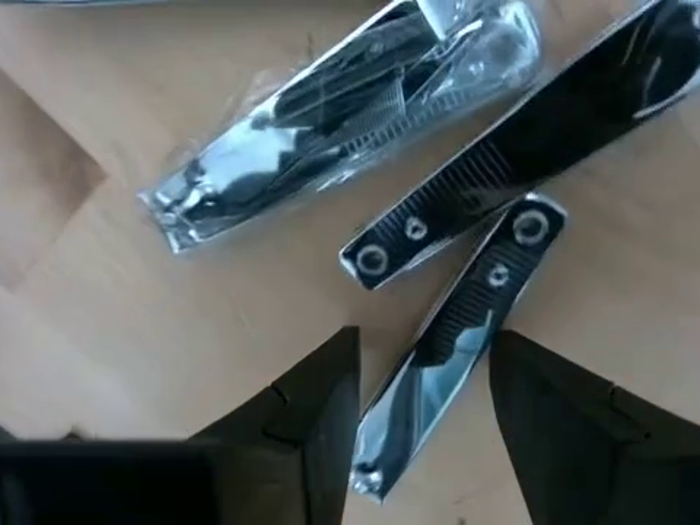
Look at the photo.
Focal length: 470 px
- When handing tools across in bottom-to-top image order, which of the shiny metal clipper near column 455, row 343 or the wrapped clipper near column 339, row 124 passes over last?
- The wrapped clipper
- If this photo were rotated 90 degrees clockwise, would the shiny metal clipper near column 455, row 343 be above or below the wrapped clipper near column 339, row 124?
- Below
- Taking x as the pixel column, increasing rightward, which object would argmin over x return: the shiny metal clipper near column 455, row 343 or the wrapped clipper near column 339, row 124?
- The wrapped clipper
